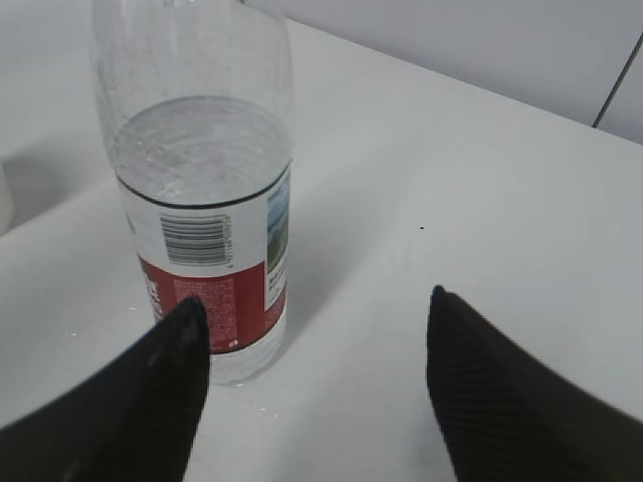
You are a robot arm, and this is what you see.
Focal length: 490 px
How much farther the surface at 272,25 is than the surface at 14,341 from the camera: 29 centimetres.
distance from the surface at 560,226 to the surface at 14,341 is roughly 34 centimetres
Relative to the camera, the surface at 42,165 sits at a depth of 35 centimetres.
